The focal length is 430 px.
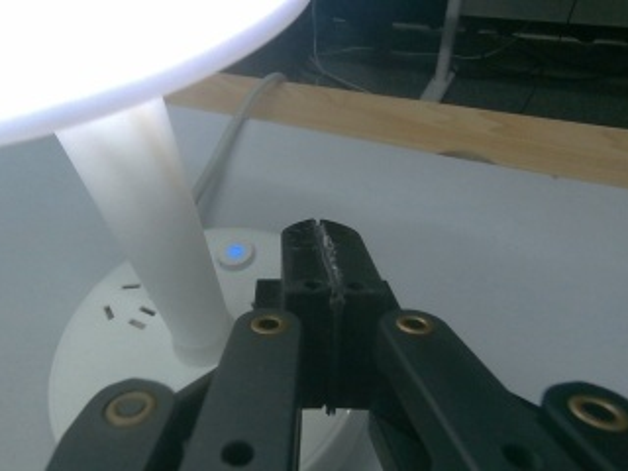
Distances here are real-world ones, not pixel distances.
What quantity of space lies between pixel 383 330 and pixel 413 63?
1.596m

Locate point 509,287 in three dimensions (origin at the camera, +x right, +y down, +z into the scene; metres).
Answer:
(0.088, 0.024, 0.203)

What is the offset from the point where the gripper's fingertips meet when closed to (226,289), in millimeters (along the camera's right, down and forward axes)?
(-33, 15, 54)

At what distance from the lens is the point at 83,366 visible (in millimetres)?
145

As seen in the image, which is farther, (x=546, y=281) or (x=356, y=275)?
(x=546, y=281)

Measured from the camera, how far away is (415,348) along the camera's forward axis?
0.216 feet

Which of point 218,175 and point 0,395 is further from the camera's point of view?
point 218,175

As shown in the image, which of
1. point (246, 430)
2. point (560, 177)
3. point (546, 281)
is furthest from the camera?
point (560, 177)

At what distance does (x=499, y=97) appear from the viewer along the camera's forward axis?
136.3 cm

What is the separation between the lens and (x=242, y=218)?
0.237 m

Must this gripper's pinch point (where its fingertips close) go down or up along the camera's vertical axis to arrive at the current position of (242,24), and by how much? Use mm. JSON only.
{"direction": "up", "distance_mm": 34}

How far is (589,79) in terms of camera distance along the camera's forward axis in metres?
1.417

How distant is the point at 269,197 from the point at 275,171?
0.024m

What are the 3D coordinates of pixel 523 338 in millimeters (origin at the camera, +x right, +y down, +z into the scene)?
(86, 43, 185)

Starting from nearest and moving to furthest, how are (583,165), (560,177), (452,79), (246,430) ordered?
(246,430) → (560,177) → (583,165) → (452,79)

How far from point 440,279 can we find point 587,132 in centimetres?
19.4

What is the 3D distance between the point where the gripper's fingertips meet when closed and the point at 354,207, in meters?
0.134

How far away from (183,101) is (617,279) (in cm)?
31.5

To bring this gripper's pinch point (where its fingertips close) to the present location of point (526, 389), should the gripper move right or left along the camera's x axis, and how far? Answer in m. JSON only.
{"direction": "right", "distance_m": 0.082}

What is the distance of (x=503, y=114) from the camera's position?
33.9 cm

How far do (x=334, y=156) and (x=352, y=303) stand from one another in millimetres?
208

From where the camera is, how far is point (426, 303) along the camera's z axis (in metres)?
0.198

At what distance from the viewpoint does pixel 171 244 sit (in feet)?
0.344

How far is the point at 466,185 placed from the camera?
0.254 metres

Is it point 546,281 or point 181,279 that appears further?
point 546,281

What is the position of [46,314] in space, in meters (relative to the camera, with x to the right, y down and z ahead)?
(-0.129, 0.039, 0.194)

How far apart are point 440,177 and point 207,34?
0.222 meters
